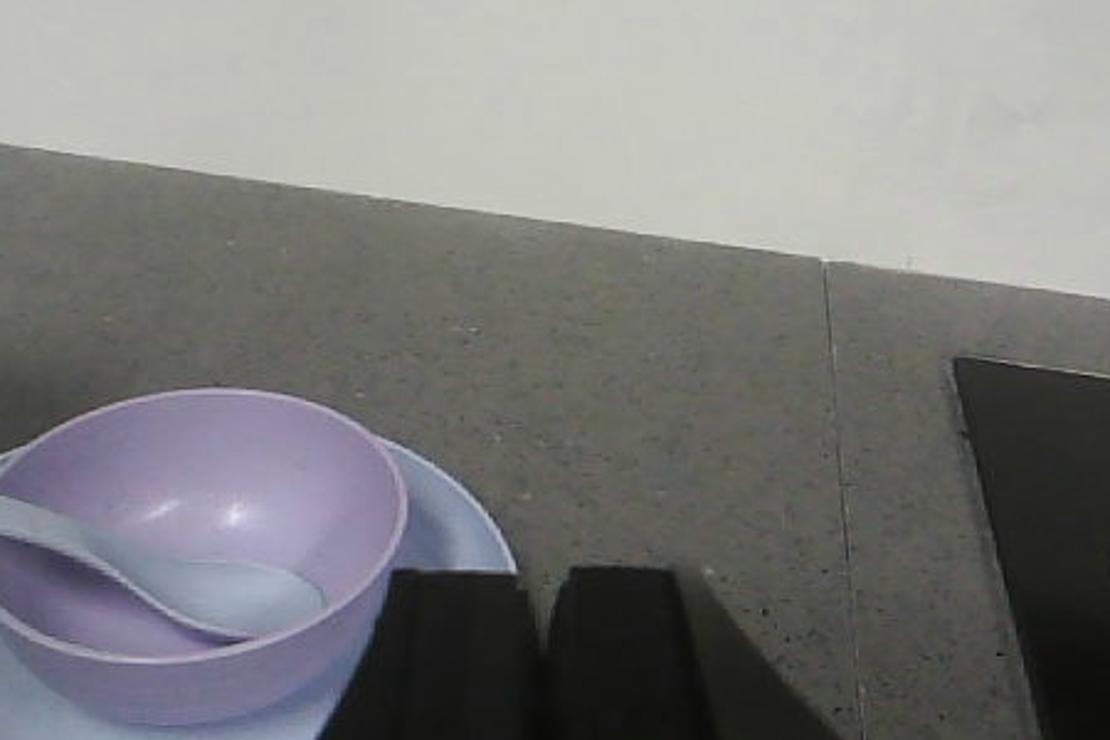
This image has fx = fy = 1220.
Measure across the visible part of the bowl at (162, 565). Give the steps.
True span: about 13.0 cm
Opposite edges: (3, 634), (395, 466)
Span in the image = sqrt((395 - 3)^2 + (634 - 466)^2) = 426 px
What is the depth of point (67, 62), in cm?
74.6
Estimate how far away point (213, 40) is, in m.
0.723
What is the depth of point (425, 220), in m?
0.728
